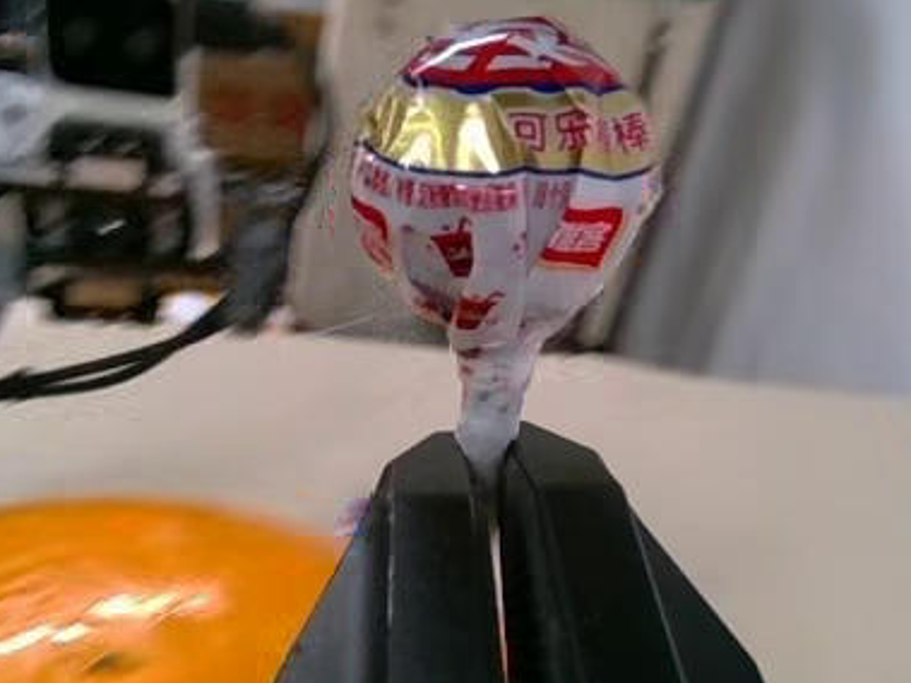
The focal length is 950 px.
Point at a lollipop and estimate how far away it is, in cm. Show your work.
Location: (503, 167)
Edges: (353, 149), (596, 295)
Size in the image = √((596 − 353)² + (295 − 149)²) = 283 px
True size ≈ 2.8 cm
Distance from the camera = focal length × true size / size in the image = 950 × 2.8 / 283 = 9.4 cm
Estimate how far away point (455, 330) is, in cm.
9.2
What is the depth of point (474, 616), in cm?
6.7
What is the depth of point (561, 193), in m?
0.090
